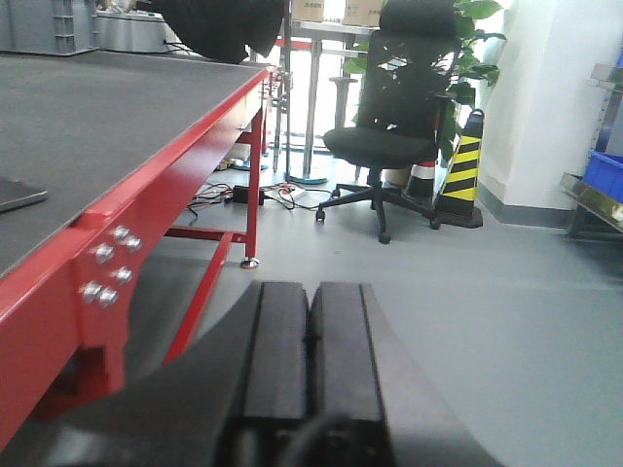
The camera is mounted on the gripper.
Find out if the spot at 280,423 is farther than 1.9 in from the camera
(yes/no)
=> Yes.
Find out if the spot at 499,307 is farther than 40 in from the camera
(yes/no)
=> Yes.
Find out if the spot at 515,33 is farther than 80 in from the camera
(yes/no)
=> Yes.
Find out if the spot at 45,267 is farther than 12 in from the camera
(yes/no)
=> Yes.
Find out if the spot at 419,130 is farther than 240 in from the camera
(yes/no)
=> No.
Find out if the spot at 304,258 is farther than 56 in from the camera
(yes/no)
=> Yes.
